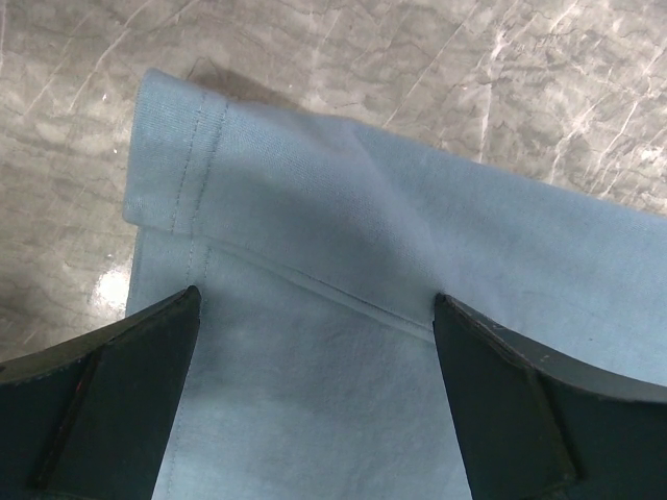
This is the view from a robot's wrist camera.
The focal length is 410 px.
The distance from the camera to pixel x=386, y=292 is 15.6 centimetres.
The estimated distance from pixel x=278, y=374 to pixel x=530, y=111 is 14.3 centimetres.
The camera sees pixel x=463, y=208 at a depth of 15.7 centimetres.
